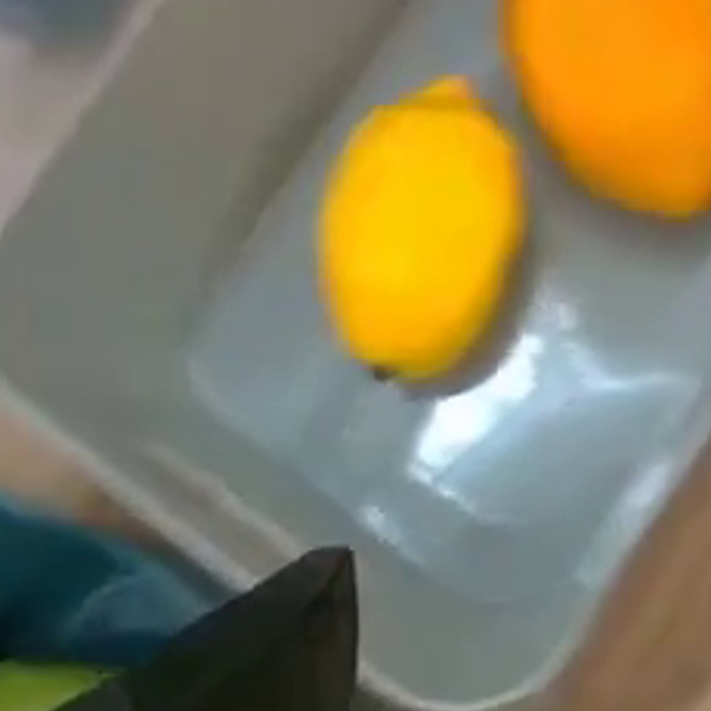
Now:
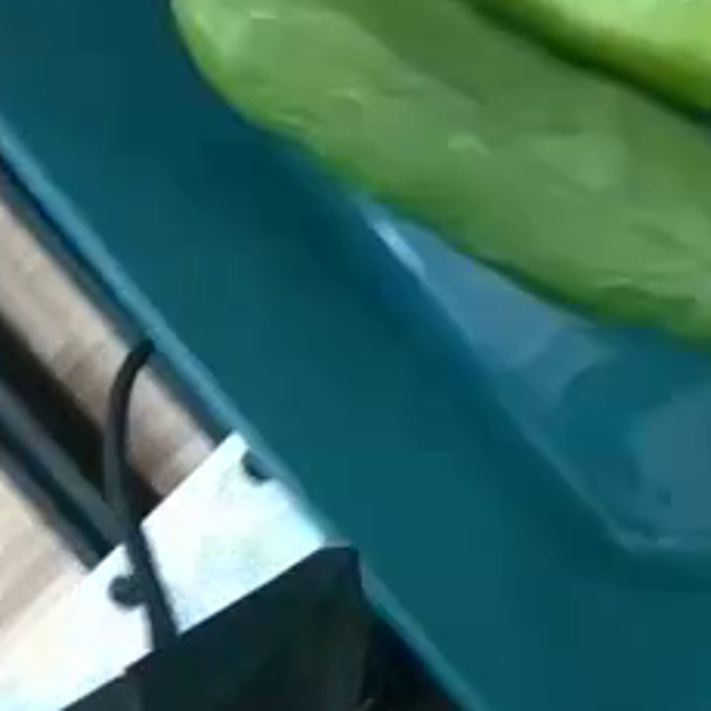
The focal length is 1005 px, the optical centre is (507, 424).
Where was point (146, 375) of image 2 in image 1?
out of view
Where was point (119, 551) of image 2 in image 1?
out of view
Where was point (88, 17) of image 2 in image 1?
out of view
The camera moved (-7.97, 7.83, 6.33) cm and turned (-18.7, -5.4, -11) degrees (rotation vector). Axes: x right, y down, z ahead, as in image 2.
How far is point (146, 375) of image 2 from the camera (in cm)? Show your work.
In image 1: out of view, so can't triangulate
Estimated depth ≈ 25.8 cm
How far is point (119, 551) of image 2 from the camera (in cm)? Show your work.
In image 1: out of view, so can't triangulate
Estimated depth ≈ 25.0 cm
